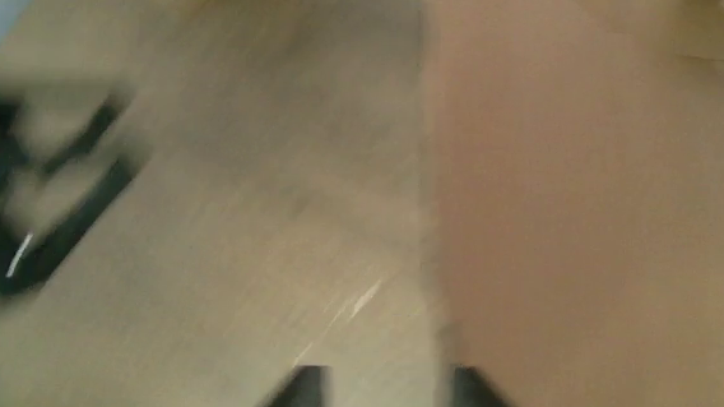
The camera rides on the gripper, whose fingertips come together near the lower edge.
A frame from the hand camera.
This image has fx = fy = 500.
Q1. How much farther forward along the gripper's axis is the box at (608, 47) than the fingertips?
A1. approximately 30.2 cm

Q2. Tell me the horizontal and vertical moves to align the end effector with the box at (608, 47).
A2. right 15.9 cm / up 3.0 cm

